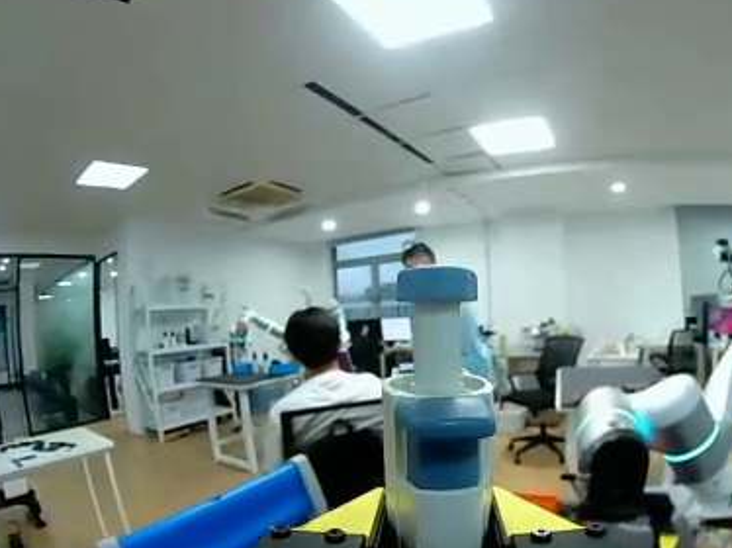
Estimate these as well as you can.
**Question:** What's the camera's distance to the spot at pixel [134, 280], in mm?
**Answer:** About 4369 mm.

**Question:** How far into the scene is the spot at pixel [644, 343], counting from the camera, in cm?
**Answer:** Estimated at 408.9 cm.

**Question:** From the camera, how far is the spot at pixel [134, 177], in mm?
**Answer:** Estimated at 3381 mm.

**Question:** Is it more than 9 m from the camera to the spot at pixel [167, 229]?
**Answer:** Nope.

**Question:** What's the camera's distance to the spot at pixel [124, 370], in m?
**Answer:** Maybe 4.302 m.

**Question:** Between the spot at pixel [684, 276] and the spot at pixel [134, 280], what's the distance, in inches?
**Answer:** Roughly 263.8 in in a straight line.

